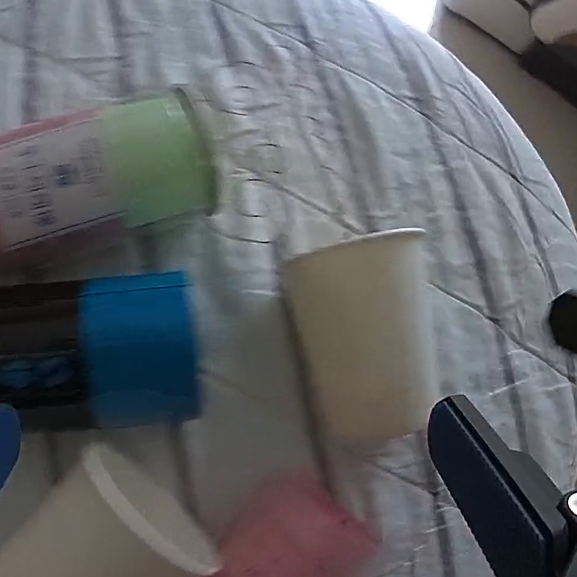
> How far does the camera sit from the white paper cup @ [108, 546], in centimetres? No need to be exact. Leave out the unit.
15
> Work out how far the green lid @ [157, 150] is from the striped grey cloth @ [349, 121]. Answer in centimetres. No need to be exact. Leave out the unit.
15
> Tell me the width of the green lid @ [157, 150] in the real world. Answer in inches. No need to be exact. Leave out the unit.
2
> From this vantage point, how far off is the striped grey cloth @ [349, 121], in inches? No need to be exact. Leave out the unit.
12
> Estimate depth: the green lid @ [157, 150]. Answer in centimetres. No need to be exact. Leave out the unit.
21
